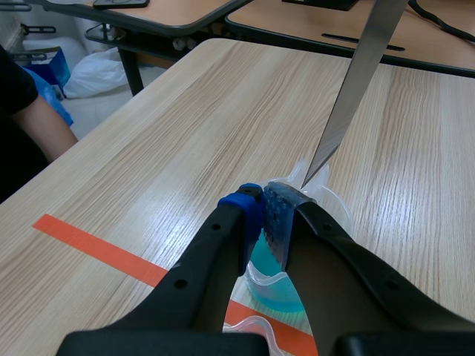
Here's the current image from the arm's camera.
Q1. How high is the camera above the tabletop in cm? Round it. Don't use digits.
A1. Twenty-seven centimetres

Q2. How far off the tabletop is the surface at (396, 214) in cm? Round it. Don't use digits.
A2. Zero centimetres

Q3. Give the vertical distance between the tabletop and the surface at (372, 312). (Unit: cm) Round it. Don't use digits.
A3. Twenty centimetres

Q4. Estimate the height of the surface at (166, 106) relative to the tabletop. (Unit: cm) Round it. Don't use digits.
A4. Zero centimetres

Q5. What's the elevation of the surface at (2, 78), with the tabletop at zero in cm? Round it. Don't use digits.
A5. Four centimetres

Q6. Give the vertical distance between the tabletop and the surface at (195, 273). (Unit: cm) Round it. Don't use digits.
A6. Twenty-one centimetres

